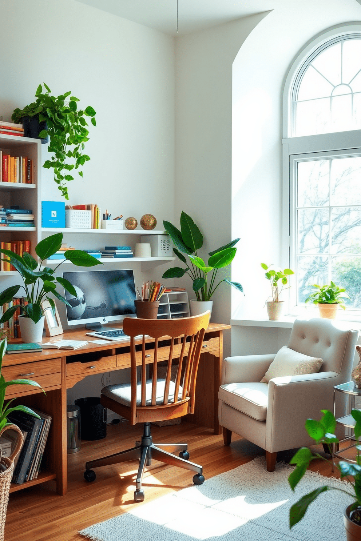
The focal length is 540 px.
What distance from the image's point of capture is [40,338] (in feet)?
10.0

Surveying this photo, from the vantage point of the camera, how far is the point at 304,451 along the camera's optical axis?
149 cm

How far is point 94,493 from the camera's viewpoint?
2.86 m

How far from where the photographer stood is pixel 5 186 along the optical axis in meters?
3.04

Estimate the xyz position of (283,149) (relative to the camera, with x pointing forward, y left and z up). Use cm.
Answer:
(439, -84, 99)

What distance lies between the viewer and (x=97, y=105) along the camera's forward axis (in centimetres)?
381

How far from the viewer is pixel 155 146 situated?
167 inches

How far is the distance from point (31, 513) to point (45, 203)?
172cm

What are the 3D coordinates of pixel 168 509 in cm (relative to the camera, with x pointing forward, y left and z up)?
(267, 6, -119)

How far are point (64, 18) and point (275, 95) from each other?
1.73 m

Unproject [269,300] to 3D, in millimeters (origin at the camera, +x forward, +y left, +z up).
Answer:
(4309, -713, -238)

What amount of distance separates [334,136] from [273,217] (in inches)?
30.6

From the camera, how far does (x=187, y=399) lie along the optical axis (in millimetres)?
2979

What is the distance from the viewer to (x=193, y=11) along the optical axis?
152 inches

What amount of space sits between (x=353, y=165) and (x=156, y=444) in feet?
8.15

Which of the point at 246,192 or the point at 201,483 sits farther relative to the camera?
the point at 246,192

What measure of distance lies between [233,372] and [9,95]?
2.24 meters

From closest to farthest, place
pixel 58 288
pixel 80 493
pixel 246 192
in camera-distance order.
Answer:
pixel 80 493, pixel 58 288, pixel 246 192

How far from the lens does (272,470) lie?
311 cm

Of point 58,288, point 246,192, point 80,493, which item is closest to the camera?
point 80,493

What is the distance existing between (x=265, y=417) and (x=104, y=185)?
195 cm

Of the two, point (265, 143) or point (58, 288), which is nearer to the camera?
point (58, 288)

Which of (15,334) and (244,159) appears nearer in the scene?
(15,334)
